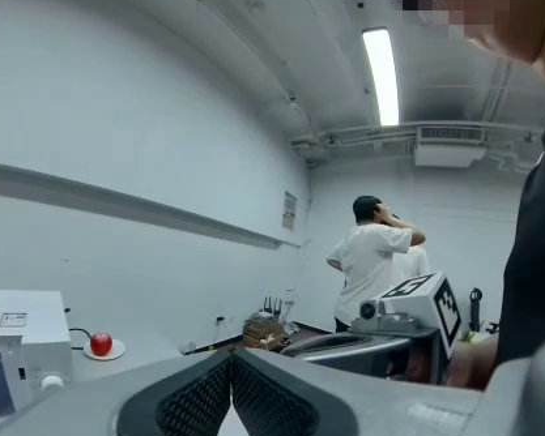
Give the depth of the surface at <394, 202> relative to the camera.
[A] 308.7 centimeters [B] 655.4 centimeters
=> [A]
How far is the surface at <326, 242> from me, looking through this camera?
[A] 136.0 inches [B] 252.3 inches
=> [A]
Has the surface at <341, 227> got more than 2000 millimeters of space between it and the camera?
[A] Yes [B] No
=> [A]
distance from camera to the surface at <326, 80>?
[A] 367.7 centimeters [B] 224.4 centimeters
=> [B]
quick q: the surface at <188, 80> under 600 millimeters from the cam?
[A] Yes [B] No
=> [B]
